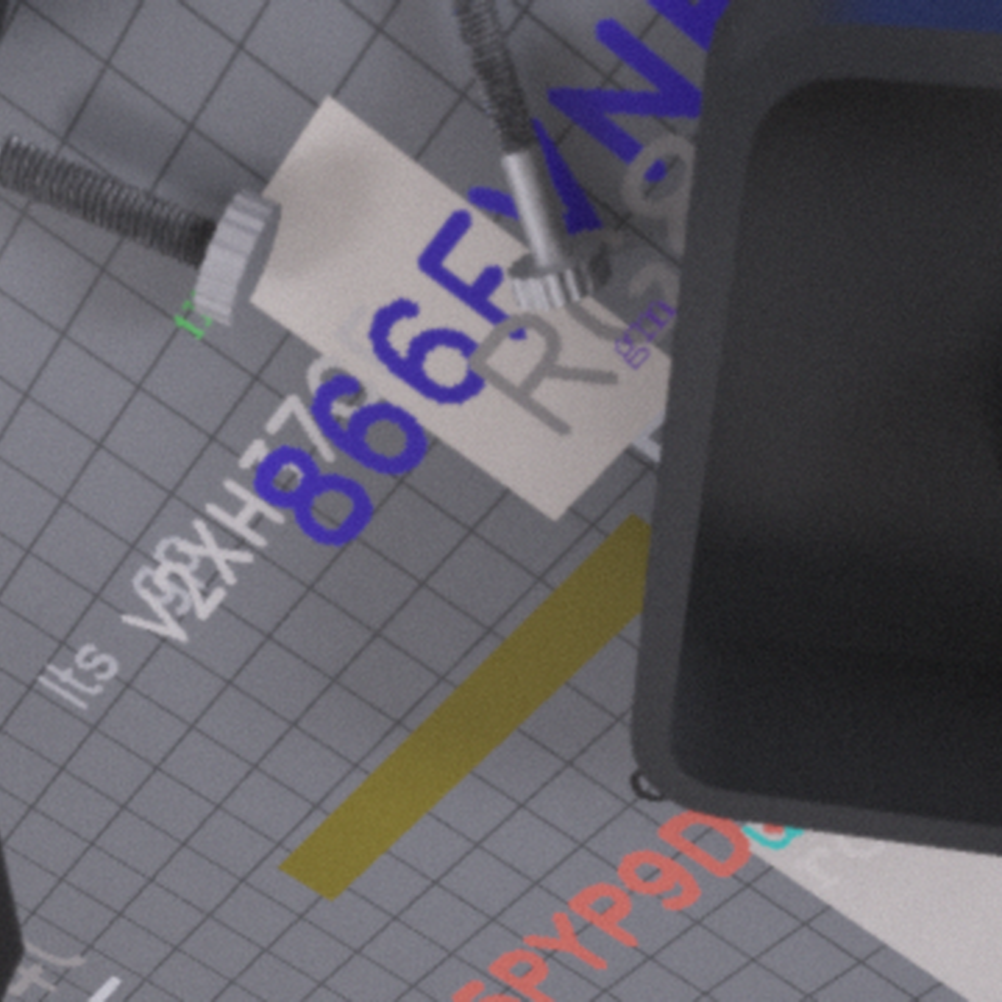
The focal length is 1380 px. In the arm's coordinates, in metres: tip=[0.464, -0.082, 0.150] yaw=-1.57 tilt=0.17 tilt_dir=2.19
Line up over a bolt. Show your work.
Bolt: at (530, 173)
Spot straight below the gripper: (626, 342)
Offset right in the picture: about -0.013 m
Offset up in the picture: about 0.029 m
Picture right, in the arm's axes = (cos(yaw), sin(yaw)) = (cos(-1.57), sin(-1.57)) = (0.001, -1.000)
Picture up, in the arm's axes = (-sin(yaw), cos(yaw)) = (1.000, 0.001)
Move = offset right * picture right + offset up * picture up = -0.013 * (0.001, -1.000) + 0.029 * (1.000, 0.001) = (0.029, 0.013) m
Goal = tip + move = (0.464, -0.082) + (0.029, 0.013) = (0.493, -0.069) m
Distance to move = sqrt(0.029^2 + 0.013^2) = 0.032 m
Lined up before the move (within 0.02 m)? 0.032 >= 0.02, so no
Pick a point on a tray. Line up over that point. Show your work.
Tray: at (908, 382)
Spot straight below the gripper: (626, 342)
Offset right in the picture: about 0.040 m
Offset up in the picture: about -0.002 m
Picture right, in the arm's axes = (cos(yaw), sin(yaw)) = (cos(-1.57), sin(-1.57)) = (0.001, -1.000)
Picture up, in the arm's axes = (-sin(yaw), cos(yaw)) = (1.000, 0.001)
Move = offset right * picture right + offset up * picture up = 0.040 * (0.001, -1.000) + (-0.002) * (1.000, 0.001) = (-0.002, -0.040) m
Goal = tip + move = (0.464, -0.082) + (-0.002, -0.040) = (0.462, -0.122) m
Distance to move = sqrt((-0.002)^2 + (-0.040)^2) = 0.040 m
Lined up before the move (within 0.02 m)? 0.040 >= 0.02, so no
